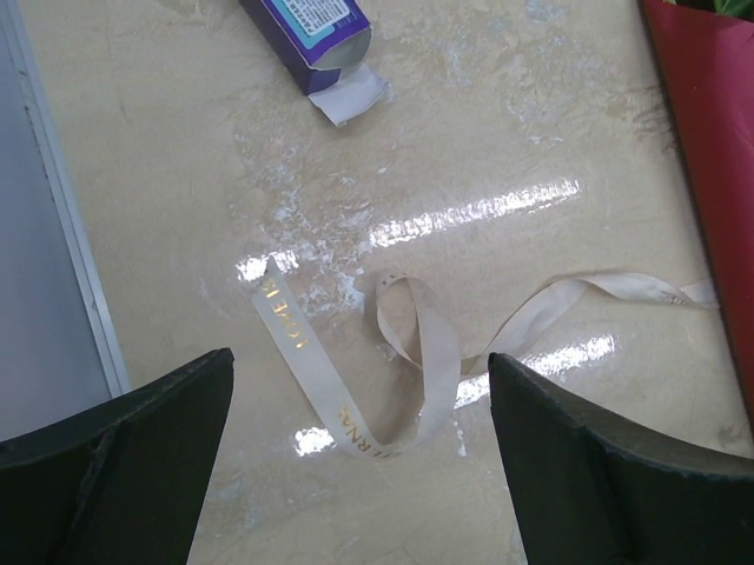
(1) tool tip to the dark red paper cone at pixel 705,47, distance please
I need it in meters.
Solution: 0.32
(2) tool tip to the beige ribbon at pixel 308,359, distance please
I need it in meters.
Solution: 0.17
